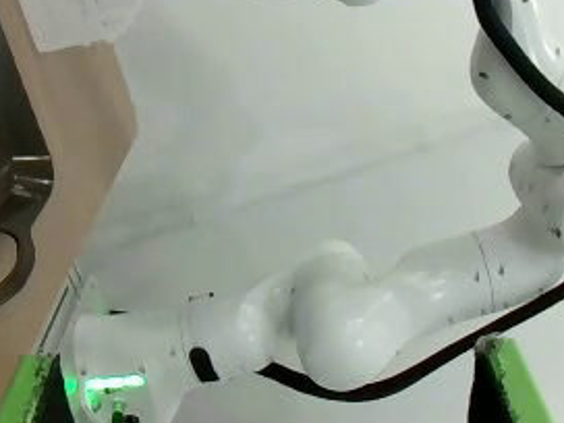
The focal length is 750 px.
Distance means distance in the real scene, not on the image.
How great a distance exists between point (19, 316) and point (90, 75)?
36.6 centimetres

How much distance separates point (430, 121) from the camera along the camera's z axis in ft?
4.116

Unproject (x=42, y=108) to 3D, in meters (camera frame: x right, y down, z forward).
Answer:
(-0.231, -0.097, 0.695)

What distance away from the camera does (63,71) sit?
77.6 centimetres

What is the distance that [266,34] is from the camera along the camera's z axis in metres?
1.171

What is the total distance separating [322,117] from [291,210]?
18.0 centimetres

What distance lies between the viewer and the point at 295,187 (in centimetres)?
129.6

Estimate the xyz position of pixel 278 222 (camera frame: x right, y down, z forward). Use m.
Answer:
(-0.005, 0.021, 1.328)

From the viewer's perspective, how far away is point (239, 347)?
32.07 inches

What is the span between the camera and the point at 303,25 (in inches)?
45.92

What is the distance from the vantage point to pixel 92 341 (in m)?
0.800

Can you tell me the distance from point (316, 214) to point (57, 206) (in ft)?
2.258

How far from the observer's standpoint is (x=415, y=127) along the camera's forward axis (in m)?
1.258

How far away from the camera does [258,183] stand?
1.292 m

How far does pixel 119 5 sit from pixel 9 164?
21.4 centimetres

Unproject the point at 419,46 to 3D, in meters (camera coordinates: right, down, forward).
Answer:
(0.227, -0.265, 1.192)
